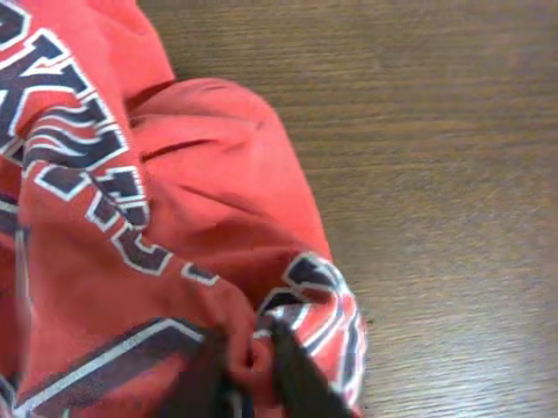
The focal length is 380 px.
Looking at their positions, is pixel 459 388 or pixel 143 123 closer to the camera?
pixel 143 123

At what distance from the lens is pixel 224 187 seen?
153mm

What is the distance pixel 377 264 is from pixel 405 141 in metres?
0.062

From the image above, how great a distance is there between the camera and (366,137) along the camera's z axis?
18.8cm

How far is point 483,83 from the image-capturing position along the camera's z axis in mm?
197

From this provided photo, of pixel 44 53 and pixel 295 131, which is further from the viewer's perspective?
pixel 295 131

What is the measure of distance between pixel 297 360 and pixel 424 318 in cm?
12.6

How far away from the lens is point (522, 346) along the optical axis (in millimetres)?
181

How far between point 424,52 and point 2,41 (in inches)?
7.28

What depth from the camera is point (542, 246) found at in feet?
0.617

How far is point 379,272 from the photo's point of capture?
18.0 centimetres

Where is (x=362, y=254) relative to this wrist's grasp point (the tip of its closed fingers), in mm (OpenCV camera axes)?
(46, -12, 85)

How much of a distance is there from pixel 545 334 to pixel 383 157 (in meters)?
0.112

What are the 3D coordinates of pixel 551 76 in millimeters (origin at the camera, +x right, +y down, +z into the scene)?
(139, -68, 201)

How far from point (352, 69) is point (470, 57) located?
0.061m

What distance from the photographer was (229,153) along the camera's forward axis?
15.3 cm

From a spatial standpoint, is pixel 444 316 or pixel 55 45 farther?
pixel 444 316

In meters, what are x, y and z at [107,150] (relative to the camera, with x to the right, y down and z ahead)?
(-0.064, -0.022, 0.138)

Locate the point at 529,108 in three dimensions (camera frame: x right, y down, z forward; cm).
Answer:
(12.6, -5.1, 19.7)

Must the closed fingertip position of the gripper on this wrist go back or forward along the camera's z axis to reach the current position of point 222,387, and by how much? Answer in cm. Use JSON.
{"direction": "back", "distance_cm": 2.3}

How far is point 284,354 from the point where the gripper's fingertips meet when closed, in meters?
0.022

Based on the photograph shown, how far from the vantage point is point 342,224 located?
0.181m

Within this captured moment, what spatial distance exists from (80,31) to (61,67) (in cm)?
1.7

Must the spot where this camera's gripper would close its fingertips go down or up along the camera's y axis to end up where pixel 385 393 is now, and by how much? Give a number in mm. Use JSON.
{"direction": "down", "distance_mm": 49}

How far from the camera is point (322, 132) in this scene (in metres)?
0.186

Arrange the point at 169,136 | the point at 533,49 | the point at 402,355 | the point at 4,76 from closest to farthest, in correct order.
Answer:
1. the point at 4,76
2. the point at 169,136
3. the point at 402,355
4. the point at 533,49

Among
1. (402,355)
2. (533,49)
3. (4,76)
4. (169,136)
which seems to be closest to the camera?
(4,76)
